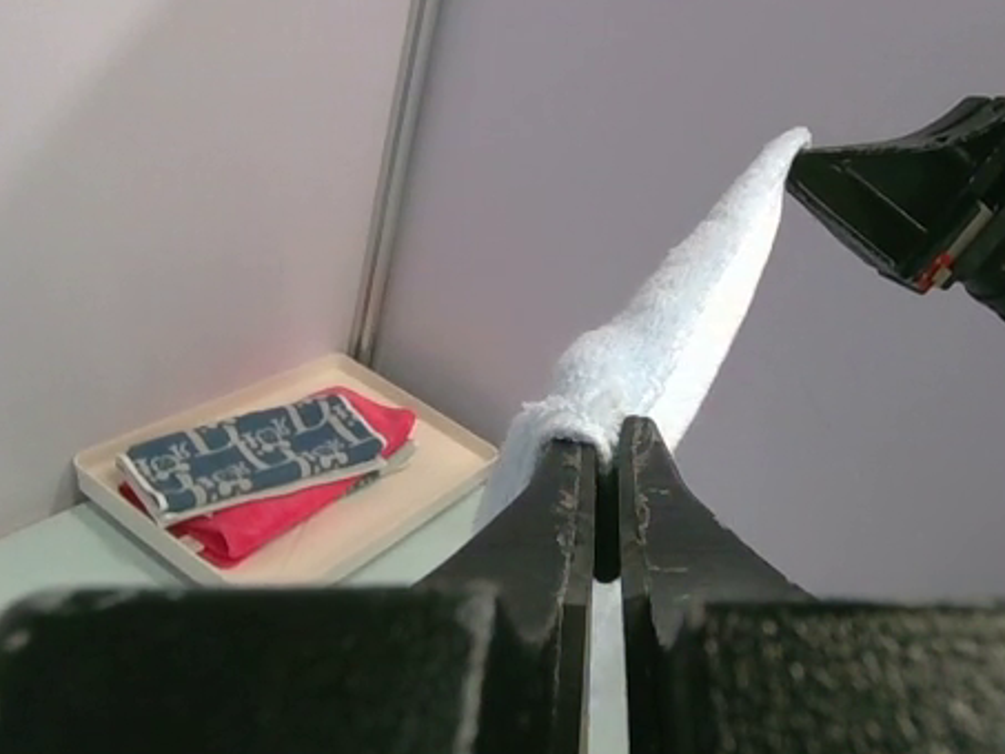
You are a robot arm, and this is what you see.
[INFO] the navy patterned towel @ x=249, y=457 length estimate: 25.4 cm
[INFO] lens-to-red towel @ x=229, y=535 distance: 83.5 cm
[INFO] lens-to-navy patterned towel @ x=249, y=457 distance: 91.3 cm
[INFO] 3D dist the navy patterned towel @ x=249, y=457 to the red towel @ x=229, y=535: 10.2 cm
